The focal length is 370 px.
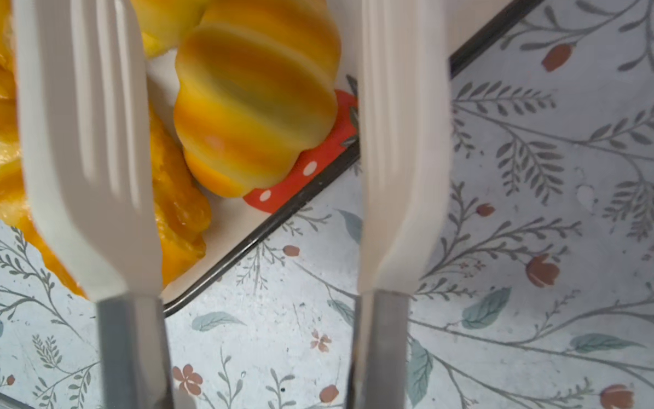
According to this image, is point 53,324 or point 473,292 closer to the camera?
point 473,292

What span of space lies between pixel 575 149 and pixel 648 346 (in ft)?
0.259

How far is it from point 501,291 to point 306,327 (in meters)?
0.088

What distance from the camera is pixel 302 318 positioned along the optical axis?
18.4cm

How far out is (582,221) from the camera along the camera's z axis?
0.169 meters

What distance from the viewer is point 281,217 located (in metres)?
0.164

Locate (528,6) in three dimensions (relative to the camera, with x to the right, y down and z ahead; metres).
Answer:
(0.070, -0.066, 0.152)

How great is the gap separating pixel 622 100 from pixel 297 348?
0.165 metres

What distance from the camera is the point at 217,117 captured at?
0.133 meters

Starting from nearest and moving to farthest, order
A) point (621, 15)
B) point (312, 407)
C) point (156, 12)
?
point (156, 12)
point (621, 15)
point (312, 407)

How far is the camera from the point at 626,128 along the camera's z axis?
165 mm

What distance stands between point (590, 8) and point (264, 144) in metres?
0.133

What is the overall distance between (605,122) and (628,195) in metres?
0.028

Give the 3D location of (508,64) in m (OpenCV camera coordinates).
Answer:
(0.071, -0.052, 0.168)

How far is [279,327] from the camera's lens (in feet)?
0.608

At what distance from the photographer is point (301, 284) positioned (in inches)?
7.19

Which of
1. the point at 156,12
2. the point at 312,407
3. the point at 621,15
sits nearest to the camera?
the point at 156,12

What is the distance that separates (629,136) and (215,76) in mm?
159

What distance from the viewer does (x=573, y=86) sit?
0.545ft

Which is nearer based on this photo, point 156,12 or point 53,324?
point 156,12

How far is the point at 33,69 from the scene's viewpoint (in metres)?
0.052

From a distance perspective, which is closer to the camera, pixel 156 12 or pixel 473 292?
pixel 156 12

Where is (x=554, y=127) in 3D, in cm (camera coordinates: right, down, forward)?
(8.8, -2.8, 16.8)
